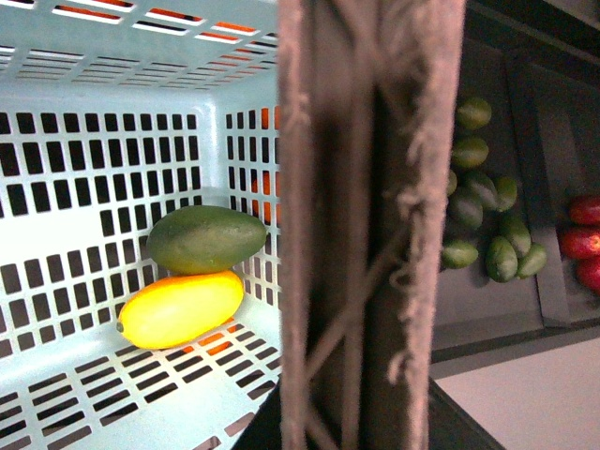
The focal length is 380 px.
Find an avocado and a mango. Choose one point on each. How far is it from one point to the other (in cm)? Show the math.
Avocado: at (207, 239), depth ≈ 28.1 cm
Mango: at (183, 307), depth ≈ 28.6 cm
Gap in the image plane ≈ 5.6 cm
Depth gap = 28.6 - 28.1 = 0.5 cm
Distance = √(gap in the image plane² + depth gap²) = √(5.6² + 0.5²) = 5.6 cm
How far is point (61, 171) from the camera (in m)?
0.27
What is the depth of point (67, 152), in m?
0.26
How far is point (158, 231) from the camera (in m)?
0.29
